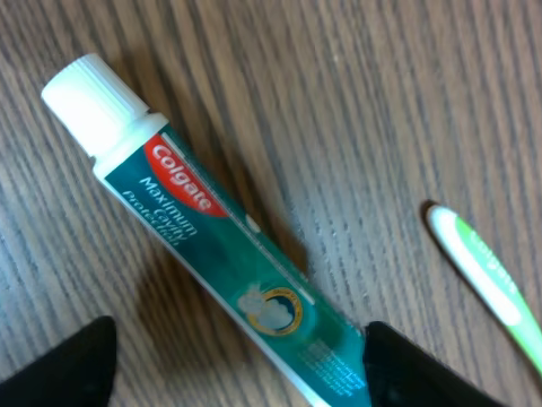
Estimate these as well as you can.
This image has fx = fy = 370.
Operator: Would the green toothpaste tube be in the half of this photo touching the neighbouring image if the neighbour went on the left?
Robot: yes
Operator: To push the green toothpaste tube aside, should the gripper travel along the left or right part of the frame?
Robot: left
